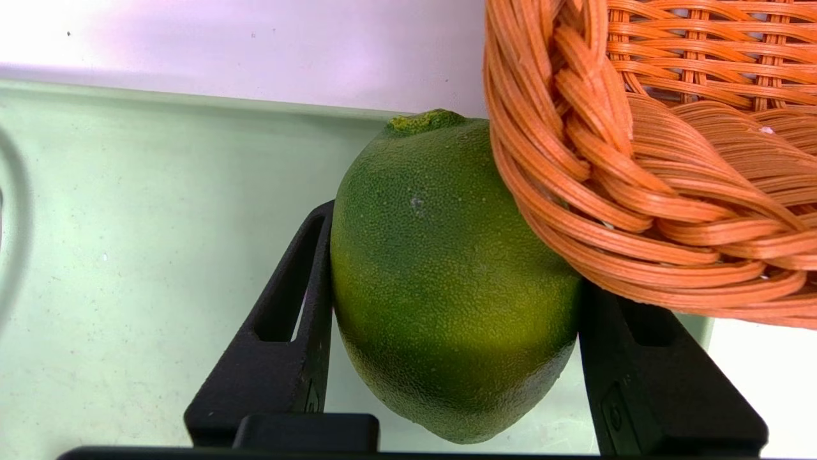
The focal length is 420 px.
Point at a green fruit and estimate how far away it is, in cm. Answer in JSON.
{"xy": [455, 288], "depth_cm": 8.1}
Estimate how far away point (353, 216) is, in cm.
9.1
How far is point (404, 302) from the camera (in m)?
0.08
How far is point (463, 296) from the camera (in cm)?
8.1
